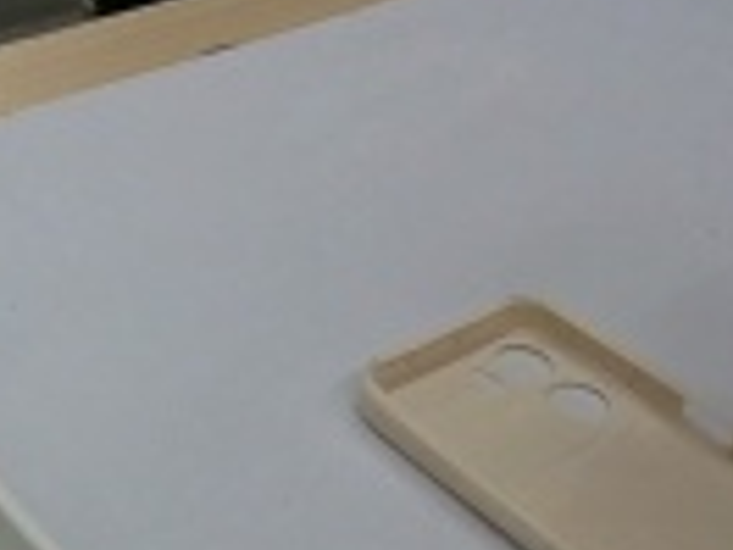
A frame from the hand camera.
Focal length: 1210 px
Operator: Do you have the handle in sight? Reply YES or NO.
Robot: NO
Operator: what depth is the surface at (230, 113) at
Robot: approx. 19.9 inches
Operator: Estimate the camera's range to the surface at (63, 458).
Robot: approx. 12.6 inches
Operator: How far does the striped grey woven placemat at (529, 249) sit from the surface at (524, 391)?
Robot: can't see any striped grey woven placemat
